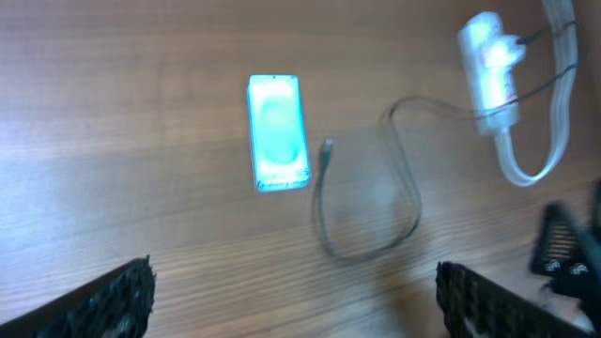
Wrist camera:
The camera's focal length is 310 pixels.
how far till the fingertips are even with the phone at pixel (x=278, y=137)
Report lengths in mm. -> 311 millimeters
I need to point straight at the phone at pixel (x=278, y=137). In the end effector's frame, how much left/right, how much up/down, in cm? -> left by 3.0 centimeters and down by 6.7 centimeters
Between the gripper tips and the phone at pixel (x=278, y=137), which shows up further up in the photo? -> the phone at pixel (x=278, y=137)
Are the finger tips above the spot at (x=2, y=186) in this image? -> no
